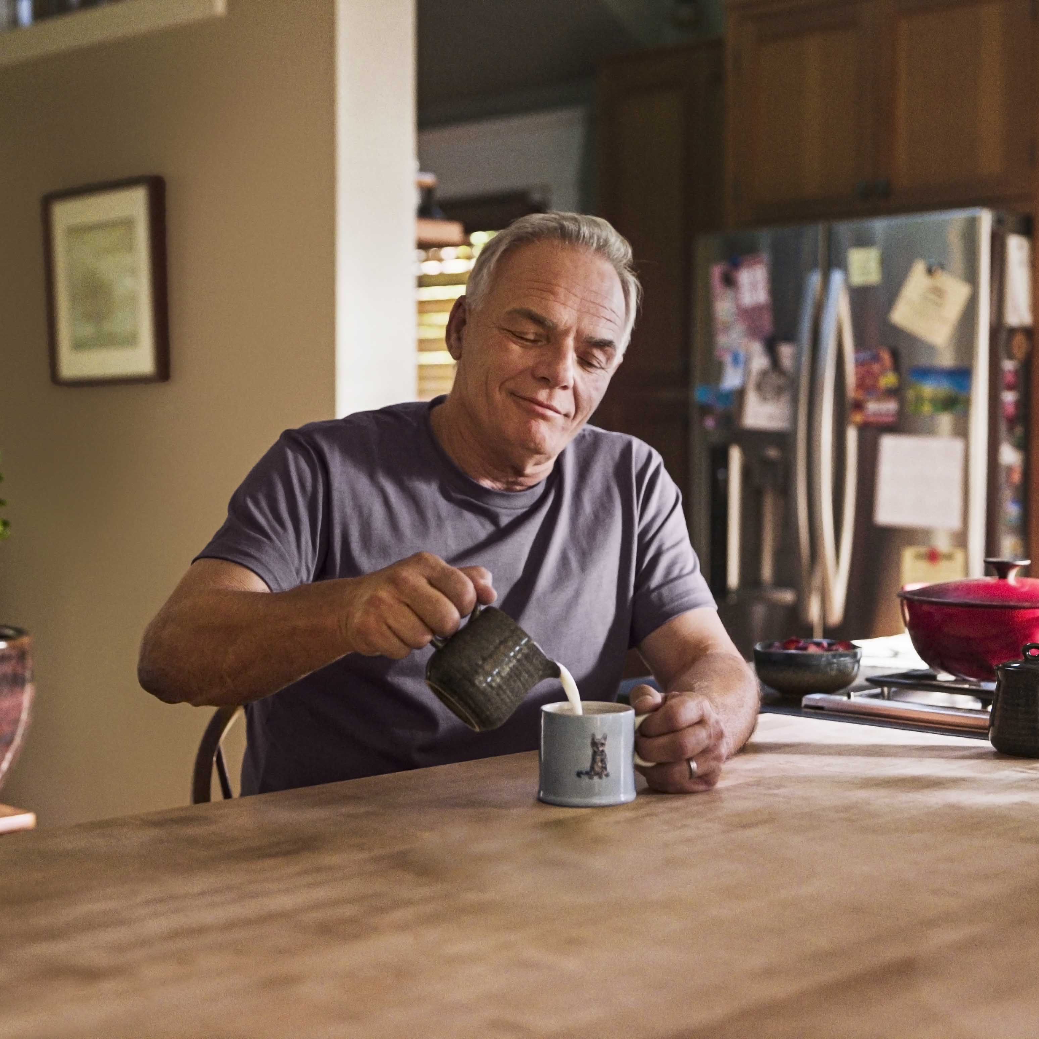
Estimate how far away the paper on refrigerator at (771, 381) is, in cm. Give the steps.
Opposite edges: (779, 342), (774, 431)
Real size ≈ 26.1 cm
Size in pixels = √((779 − 774)² + (431 − 342)²) = 89 px
Focal length ≈ 1330 px
Distance from the camera = focal length × real size ÷ size in pixels = 1330 × 26.1 ÷ 89 = 390.0 cm
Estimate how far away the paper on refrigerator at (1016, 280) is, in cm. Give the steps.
Opposite edges: (1018, 234), (1018, 327)
Real size ≈ 25.6 cm
Size in pixels = 327 − 234 = 93 px
Distance from the camera = focal length × real size ÷ size in pixels = 1330 × 25.6 ÷ 93 = 366.1 cm
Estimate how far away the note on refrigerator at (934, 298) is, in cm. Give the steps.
Opposite edges: (946, 271), (915, 336)
Real size ≈ 19.4 cm
Size in pixels = √((946 − 915)² + (336 − 271)²) = 72 px
Distance from the camera = focal length × real size ÷ size in pixels = 1330 × 19.4 ÷ 72 = 358.4 cm
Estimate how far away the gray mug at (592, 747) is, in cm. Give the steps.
Opposite edges: (586, 700), (586, 806)
Real size ≈ 9.9 cm
Size in pixels = 806 − 700 = 106 px
Distance from the camera = focal length × real size ÷ size in pixels = 1330 × 9.9 ÷ 106 = 124.2 cm
